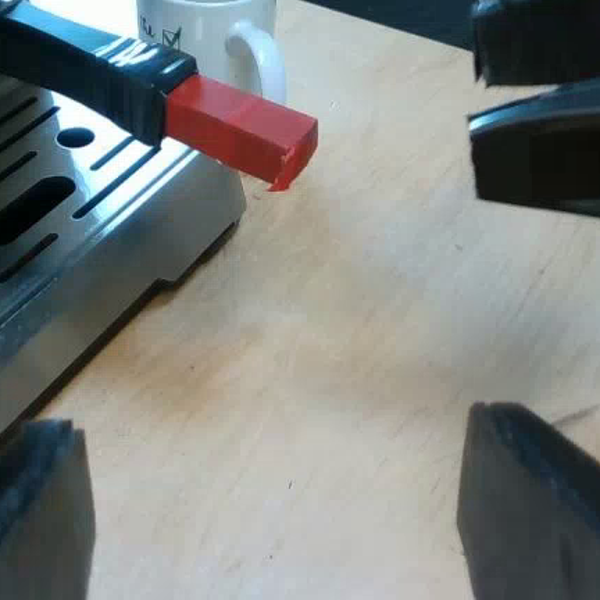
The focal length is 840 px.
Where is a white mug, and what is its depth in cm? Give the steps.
Position in the image: (202, 10)
Edges: (139, 23), (274, 23)
Apparent span = 274 - 139 = 135 px
True span ≈ 7.6 cm
Depth = focal length * true span / apparent span = 840 * 7.6 / 135 = 47.3 cm
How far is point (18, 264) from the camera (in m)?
0.35
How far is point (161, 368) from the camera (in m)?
0.39
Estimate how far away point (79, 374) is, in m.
0.39
